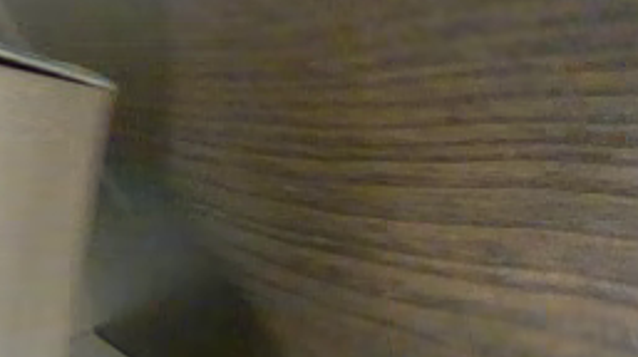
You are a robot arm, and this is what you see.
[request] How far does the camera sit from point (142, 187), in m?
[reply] around 0.247 meters
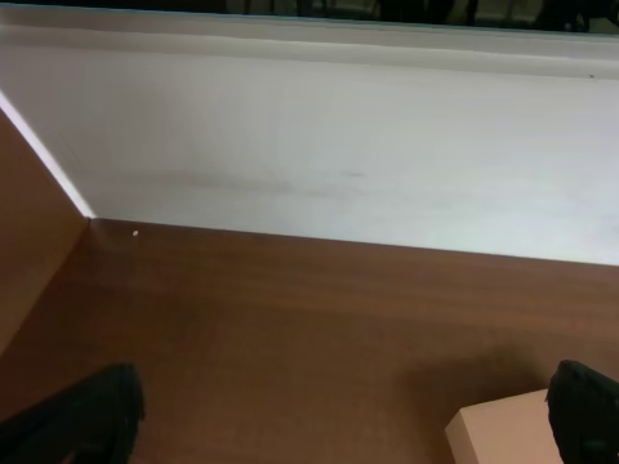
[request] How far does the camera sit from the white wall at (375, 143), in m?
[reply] around 0.611 meters
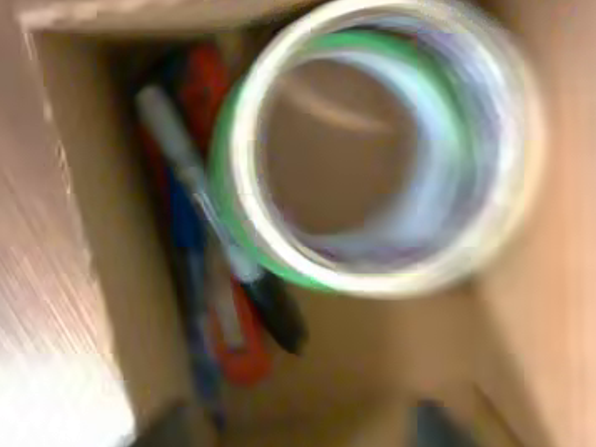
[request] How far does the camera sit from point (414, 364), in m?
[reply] around 0.272 meters
